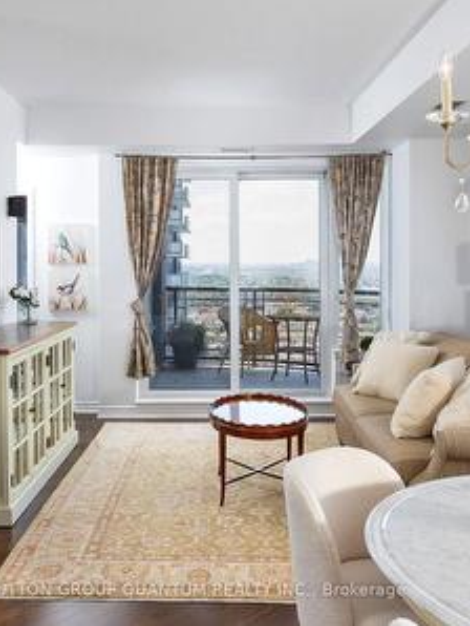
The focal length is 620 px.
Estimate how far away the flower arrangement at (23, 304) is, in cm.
493.0
